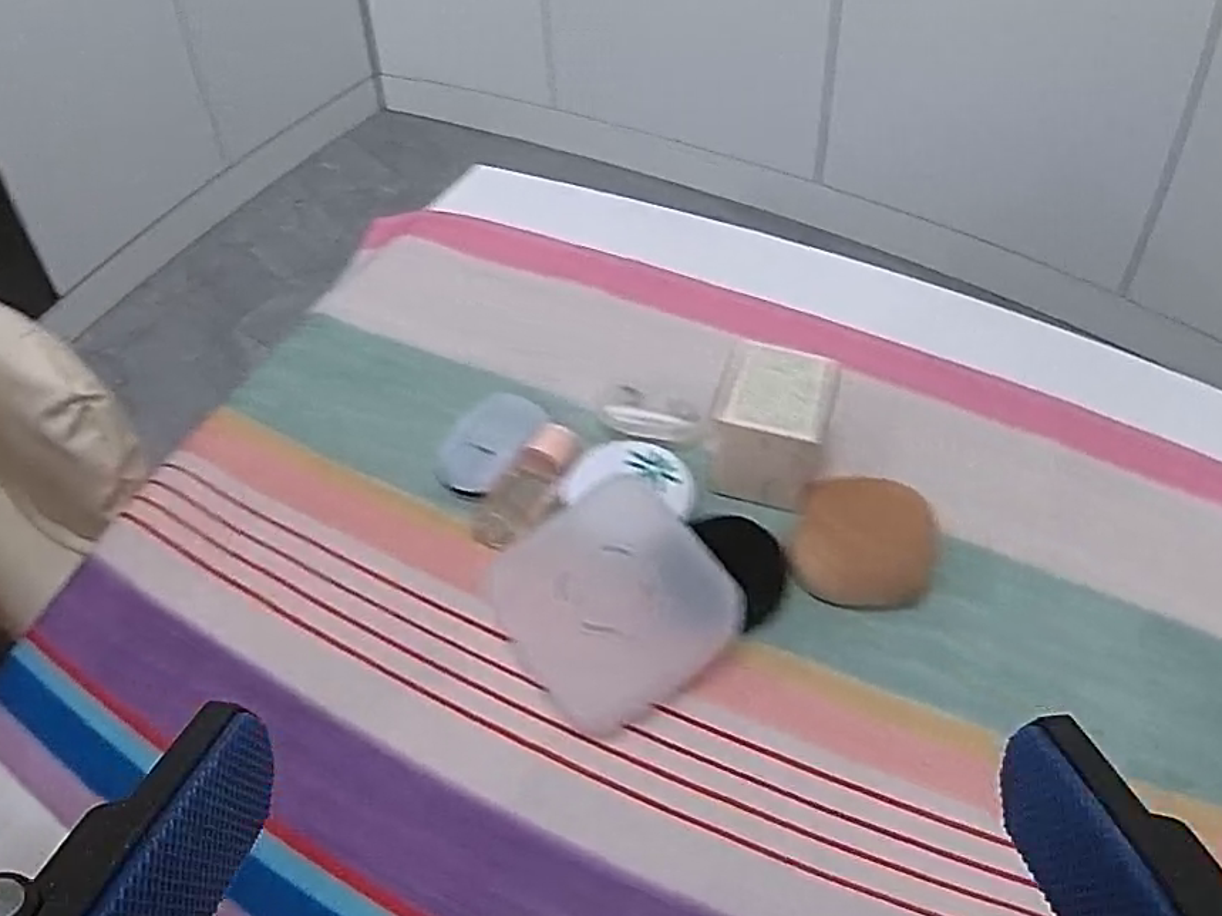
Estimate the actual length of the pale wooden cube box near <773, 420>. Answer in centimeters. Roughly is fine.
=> Roughly 7 centimeters at its longest.
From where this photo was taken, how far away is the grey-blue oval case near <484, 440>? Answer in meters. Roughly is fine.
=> Looks like 0.40 meters.
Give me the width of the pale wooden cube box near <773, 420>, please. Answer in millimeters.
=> About 47 millimeters, judging by the image.
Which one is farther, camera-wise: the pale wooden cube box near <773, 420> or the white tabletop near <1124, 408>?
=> The white tabletop sits farther back.
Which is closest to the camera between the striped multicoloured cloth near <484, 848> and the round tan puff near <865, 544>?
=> The striped multicoloured cloth is the nearer one.
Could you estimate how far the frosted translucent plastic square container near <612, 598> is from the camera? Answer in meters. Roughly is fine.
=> The frosted translucent plastic square container near <612, 598> sits about 0.32 meters away.
